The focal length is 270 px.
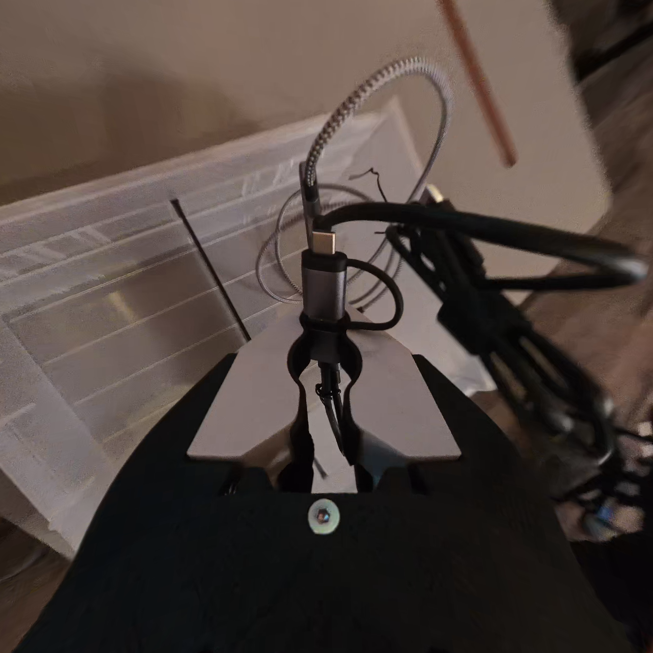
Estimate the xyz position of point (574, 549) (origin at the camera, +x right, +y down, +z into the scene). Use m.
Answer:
(1.097, 0.987, 1.213)

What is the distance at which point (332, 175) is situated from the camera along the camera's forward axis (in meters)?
0.227

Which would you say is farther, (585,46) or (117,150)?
(585,46)

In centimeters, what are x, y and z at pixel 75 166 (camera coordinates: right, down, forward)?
(-17.7, -11.3, 19.4)

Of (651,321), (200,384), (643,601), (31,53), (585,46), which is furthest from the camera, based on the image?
(651,321)

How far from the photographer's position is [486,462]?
0.063 m

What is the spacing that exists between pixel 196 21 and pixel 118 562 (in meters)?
0.329

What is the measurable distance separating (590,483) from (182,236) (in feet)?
7.236

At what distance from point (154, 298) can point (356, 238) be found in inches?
7.28

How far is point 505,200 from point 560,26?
6.184 feet

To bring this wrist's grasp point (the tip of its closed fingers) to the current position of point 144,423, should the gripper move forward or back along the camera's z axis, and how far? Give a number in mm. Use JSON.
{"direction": "forward", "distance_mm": 65}

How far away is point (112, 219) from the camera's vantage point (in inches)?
5.48

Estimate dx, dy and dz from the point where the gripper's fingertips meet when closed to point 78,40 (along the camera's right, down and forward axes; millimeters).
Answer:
(-170, -183, 35)

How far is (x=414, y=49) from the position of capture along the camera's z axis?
283 mm

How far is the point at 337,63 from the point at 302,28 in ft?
0.127

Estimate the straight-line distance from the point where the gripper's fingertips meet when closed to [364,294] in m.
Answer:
0.134

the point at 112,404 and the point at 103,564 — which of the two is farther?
the point at 112,404

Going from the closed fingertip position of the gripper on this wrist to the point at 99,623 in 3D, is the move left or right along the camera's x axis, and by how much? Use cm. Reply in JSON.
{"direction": "left", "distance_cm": 3.2}

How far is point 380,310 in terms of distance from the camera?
289 mm

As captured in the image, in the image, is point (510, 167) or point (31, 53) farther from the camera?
point (510, 167)

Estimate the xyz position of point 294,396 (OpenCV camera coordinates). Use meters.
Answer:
(-0.009, 0.020, 0.080)

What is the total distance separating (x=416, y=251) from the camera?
11.4 cm

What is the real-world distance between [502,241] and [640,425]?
283.9 centimetres

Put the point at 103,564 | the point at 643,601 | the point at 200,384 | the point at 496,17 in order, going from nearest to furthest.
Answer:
the point at 103,564
the point at 200,384
the point at 496,17
the point at 643,601

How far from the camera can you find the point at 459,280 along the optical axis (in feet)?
0.343

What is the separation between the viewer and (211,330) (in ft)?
0.757

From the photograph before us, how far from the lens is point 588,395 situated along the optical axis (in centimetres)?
8.8
